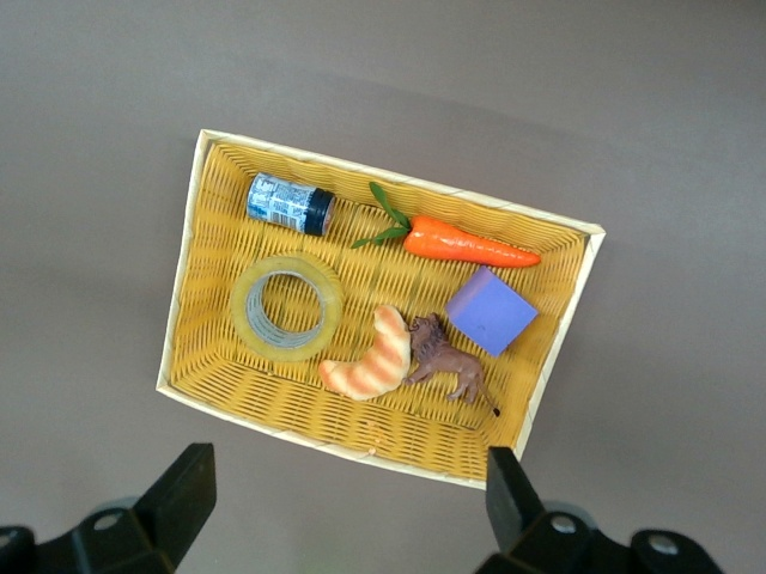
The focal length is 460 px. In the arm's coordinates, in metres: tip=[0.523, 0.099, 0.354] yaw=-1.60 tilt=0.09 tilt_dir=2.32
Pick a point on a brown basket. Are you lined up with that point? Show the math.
Brown basket: at (408, 431)
Going straight down, the gripper lands at: (393, 286)
Error right in the picture ≈ 0.017 m
Error up in the picture ≈ -0.160 m
Picture right, in the arm's axes = (cos(yaw), sin(yaw)) = (cos(-1.60), sin(-1.60)) = (-0.029, -1.000)
Picture up, in the arm's axes = (-sin(yaw), cos(yaw)) = (1.000, -0.029)
Move = error right · picture right + error up · picture up = 0.017 · (-0.029, -1.000) + (-0.160) · (1.000, -0.029) = (-0.160, -0.012) m
Target = tip + move = (0.523, 0.099) + (-0.160, -0.012) = (0.363, 0.087) m
Distance to move = √((-0.160)² + (-0.012)²) = 0.160 m
Lined up (within 0.02 m)? 0.160 ≥ 0.02, so no
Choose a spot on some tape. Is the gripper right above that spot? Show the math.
Tape: at (275, 343)
Going straight down, the gripper lands at: (393, 286)
Error right in the picture ≈ -0.122 m
Error up in the picture ≈ -0.055 m
Picture right, in the arm's axes = (cos(yaw), sin(yaw)) = (cos(-1.60), sin(-1.60)) = (-0.029, -1.000)
Picture up, in the arm's axes = (-sin(yaw), cos(yaw)) = (1.000, -0.029)
Move = error right · picture right + error up · picture up = -0.122 · (-0.029, -1.000) + (-0.055) · (1.000, -0.029) = (-0.051, 0.124) m
Target = tip + move = (0.523, 0.099) + (-0.051, 0.124) = (0.472, 0.223) m
Distance to move = √((-0.051)² + 0.124²) = 0.134 m
Lined up (within 0.02 m)? 0.134 ≥ 0.02, so no
